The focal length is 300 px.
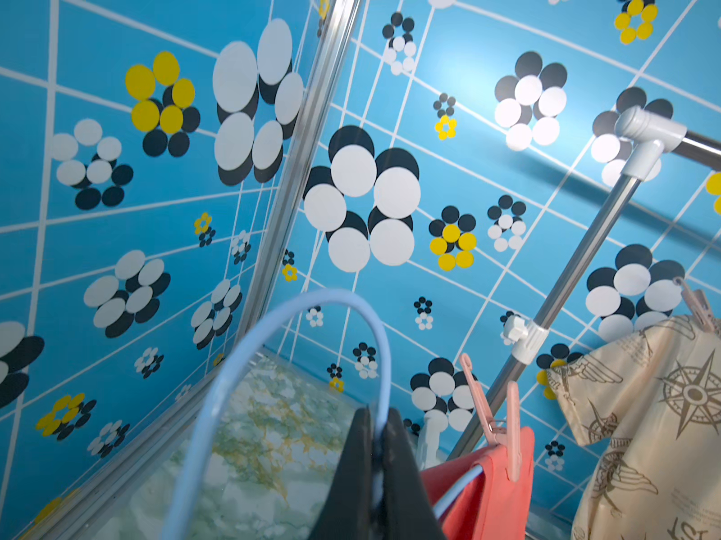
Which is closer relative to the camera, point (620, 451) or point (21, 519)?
point (21, 519)

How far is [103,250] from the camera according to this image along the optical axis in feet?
1.06

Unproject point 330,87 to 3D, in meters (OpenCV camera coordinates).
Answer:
(-0.054, -0.310, 0.530)

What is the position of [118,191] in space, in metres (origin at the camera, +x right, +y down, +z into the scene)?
(-0.242, -0.075, 0.307)

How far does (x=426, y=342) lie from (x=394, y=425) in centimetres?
59.6

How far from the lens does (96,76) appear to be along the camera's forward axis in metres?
0.24

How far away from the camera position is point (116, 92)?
0.26 meters

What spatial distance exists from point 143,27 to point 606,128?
0.62 metres

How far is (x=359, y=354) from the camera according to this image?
71.0cm

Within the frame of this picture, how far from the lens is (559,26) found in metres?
0.44

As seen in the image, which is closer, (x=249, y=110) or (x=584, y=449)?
(x=249, y=110)

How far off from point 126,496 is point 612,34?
93.9 centimetres

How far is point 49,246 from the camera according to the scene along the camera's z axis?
0.27 m

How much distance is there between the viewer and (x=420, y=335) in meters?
0.66

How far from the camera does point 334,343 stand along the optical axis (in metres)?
0.72

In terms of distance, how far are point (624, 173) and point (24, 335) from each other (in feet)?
2.01

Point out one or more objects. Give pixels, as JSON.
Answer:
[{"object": "light blue hanger", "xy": [266, 326]}]
